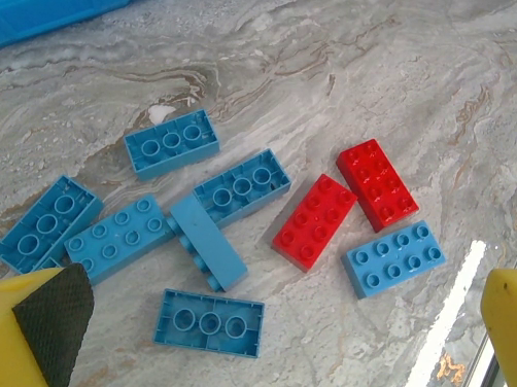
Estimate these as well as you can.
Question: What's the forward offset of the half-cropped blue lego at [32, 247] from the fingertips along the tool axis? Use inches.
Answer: 5.3in

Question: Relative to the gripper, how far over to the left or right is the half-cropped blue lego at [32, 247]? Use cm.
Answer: 16.3cm left

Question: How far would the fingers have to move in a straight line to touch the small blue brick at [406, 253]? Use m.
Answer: 0.210m

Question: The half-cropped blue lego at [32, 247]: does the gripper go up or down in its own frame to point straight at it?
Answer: down

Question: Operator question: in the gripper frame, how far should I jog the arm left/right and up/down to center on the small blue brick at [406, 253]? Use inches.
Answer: 3.4in right, 4.7in down

